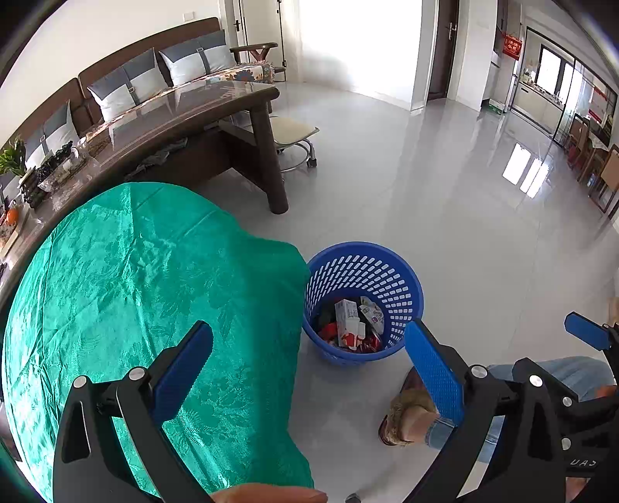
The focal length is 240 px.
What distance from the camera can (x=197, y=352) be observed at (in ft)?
0.301

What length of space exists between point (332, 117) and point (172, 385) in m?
1.819

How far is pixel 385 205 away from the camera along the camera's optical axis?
3.102ft

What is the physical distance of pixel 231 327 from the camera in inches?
7.64

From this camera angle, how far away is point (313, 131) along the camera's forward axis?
2.992 feet

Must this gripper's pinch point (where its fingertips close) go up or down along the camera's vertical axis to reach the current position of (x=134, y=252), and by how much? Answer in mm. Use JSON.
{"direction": "up", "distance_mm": 44}

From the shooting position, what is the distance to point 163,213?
0.289 m

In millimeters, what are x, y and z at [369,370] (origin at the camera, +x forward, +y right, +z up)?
(580, 165, -302)

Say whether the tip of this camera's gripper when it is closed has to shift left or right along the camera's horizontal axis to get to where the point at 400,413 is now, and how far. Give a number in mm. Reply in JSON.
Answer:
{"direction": "right", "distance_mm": 211}

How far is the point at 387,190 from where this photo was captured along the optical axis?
1000mm

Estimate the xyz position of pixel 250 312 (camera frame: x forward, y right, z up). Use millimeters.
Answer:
(204, -53, -47)

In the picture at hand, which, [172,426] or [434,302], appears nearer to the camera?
[172,426]

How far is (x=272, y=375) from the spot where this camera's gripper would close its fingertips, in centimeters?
9.2

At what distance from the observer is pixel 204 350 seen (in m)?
0.098

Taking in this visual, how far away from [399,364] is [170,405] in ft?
2.134

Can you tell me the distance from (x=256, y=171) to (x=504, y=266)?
1.088 m

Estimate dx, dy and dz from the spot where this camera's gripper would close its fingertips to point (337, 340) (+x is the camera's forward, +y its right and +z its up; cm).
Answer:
(43.9, 7.3, -16.9)

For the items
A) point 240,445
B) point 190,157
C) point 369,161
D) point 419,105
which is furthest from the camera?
point 419,105

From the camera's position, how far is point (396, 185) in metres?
1.029

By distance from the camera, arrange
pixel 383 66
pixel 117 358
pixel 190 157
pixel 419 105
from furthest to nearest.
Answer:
pixel 419 105 → pixel 383 66 → pixel 190 157 → pixel 117 358

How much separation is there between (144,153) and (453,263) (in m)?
1.031

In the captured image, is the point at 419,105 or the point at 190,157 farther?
the point at 419,105

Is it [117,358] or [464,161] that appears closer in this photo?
[117,358]

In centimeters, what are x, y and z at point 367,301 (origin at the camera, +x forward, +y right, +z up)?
(62.6, 16.0, -11.6)

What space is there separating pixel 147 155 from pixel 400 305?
2.287 ft

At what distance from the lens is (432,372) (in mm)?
78

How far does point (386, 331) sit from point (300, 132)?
2.761 ft
